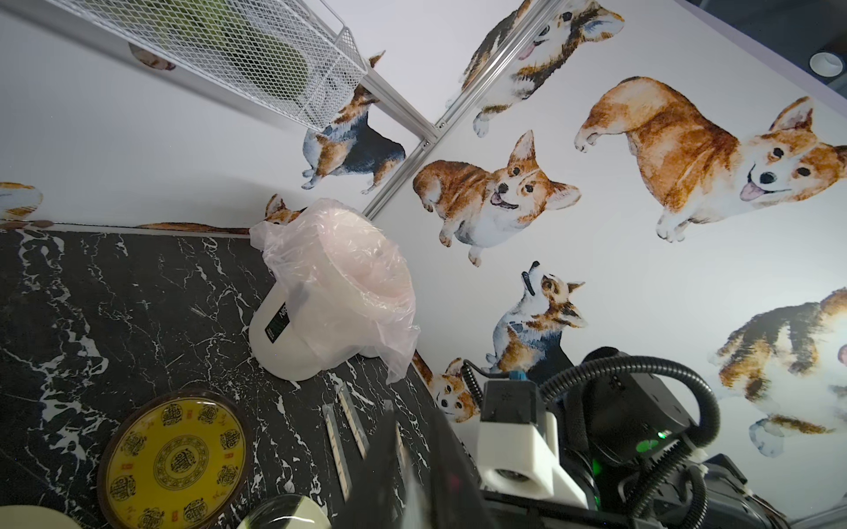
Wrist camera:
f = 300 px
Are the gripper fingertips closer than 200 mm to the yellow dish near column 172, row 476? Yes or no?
No
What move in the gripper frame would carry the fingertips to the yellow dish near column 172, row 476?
Left: 274 mm, then down: 270 mm, then forward: 132 mm
